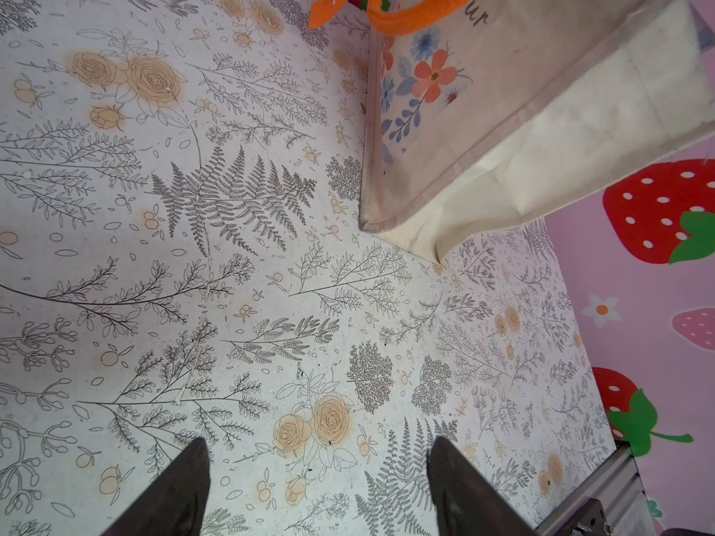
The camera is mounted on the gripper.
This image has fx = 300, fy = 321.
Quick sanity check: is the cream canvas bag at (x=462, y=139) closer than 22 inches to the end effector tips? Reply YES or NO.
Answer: YES
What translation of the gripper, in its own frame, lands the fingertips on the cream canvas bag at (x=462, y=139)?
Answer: right 4.6 inches; up 2.8 inches; forward 8.4 inches
